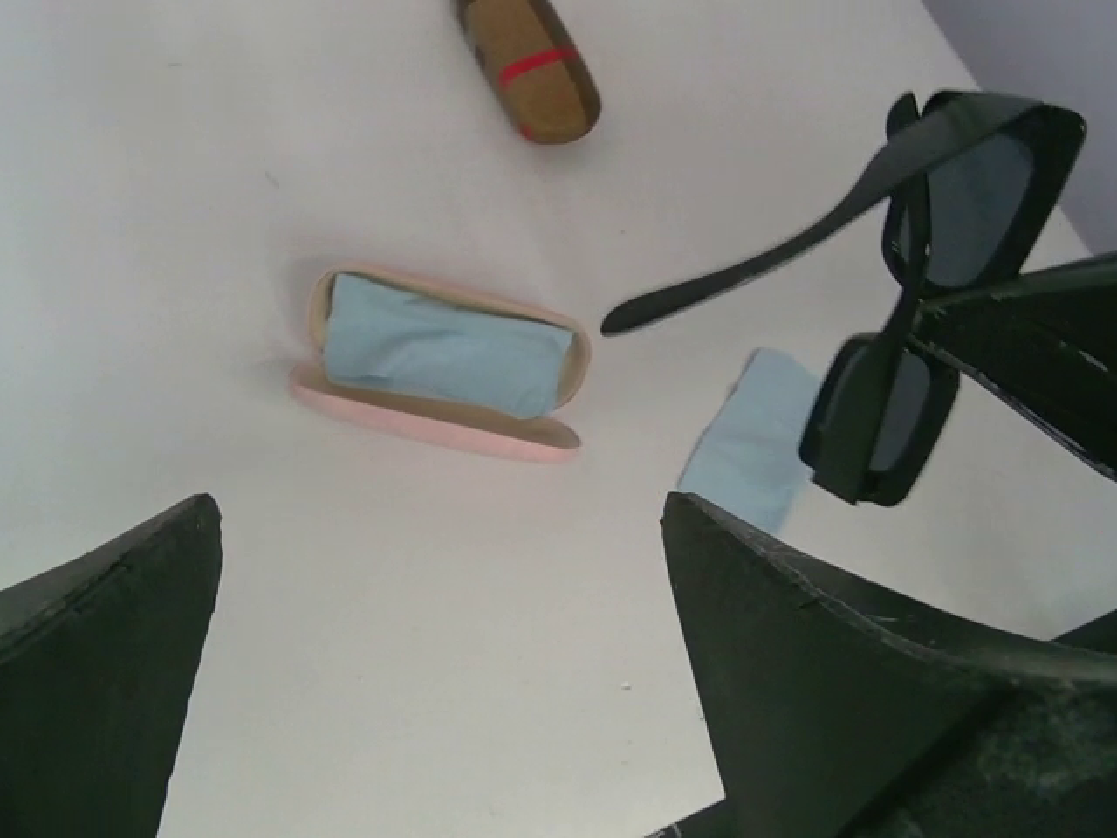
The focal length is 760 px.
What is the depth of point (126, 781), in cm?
10.5
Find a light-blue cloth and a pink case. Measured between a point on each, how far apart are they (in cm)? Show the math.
Light-blue cloth: pixel (407, 344), depth ≈ 42.8 cm
Pink case: pixel (459, 426), depth ≈ 40.3 cm
Difference in the image plane ≈ 5.5 cm
Depth difference = 42.8 − 40.3 = 2.5 cm
Straight-line distance = √(difference in the image plane² + depth difference²) = √(5.5² + 2.5²) = 6.0 cm
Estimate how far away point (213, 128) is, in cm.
47.7
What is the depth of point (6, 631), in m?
0.081
